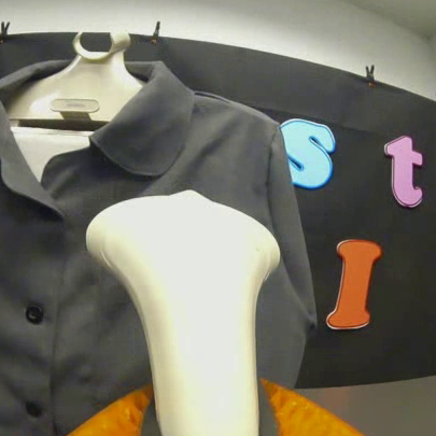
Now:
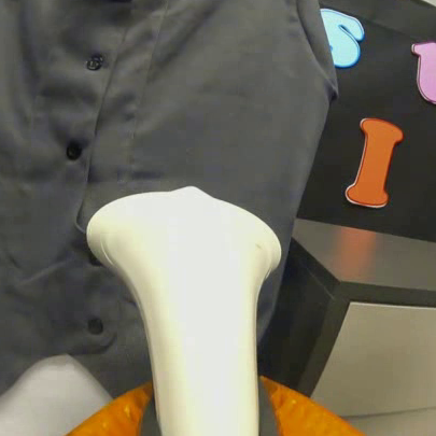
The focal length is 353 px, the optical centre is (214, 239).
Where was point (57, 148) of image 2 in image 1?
[16, 402]
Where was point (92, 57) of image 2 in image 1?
[29, 306]
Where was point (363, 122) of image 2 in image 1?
[339, 246]
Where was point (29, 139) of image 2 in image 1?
out of view
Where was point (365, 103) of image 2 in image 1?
[340, 225]
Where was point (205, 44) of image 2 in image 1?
hidden
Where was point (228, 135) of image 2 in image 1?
hidden
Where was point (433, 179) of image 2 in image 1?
[415, 287]
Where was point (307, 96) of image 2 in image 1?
[284, 333]
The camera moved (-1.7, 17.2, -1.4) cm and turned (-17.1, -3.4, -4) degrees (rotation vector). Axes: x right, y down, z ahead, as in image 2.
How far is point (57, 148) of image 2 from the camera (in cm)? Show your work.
Same point in image 1: (16, 402)
Lens distortion: too large to triangulate
Depth ≈ 30.1 cm
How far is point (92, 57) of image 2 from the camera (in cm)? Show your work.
Same point in image 1: (29, 306)
Lens distortion: too large to triangulate
Depth ≈ 28.3 cm
